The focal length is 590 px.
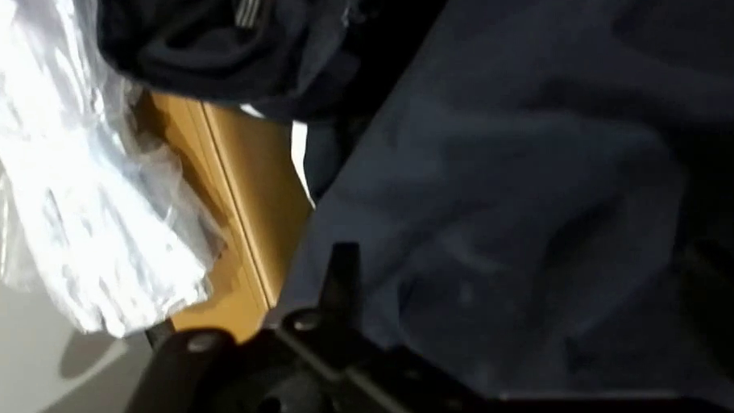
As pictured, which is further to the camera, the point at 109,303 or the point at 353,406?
the point at 109,303

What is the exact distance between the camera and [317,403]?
11.7cm

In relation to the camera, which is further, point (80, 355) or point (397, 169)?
point (80, 355)

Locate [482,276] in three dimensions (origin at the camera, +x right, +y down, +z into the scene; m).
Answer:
(0.041, 0.025, 0.209)

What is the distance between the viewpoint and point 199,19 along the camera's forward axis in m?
0.27

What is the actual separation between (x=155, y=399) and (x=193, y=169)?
22.9cm

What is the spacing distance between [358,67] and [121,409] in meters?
1.72

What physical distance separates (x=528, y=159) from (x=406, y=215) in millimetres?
50

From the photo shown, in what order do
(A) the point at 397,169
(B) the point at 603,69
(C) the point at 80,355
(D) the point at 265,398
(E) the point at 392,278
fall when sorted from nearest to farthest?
(D) the point at 265,398 < (B) the point at 603,69 < (A) the point at 397,169 < (E) the point at 392,278 < (C) the point at 80,355

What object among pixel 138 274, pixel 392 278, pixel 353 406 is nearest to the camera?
pixel 353 406

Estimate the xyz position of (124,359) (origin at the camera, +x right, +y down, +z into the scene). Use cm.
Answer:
(-66.9, 42.5, 170.1)

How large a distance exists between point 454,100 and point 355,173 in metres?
0.05

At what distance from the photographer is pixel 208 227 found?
0.31m

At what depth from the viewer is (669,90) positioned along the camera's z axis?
167 mm

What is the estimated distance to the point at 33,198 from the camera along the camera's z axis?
11.05 inches

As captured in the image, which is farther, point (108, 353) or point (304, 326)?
point (108, 353)

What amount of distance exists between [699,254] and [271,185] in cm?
22.9

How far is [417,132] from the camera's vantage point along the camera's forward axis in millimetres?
199

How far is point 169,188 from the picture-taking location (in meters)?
0.30

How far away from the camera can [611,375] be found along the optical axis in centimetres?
18.5

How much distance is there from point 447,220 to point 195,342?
119 millimetres

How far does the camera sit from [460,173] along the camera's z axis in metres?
0.20

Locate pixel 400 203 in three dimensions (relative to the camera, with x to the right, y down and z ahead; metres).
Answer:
(0.012, -0.001, 0.214)
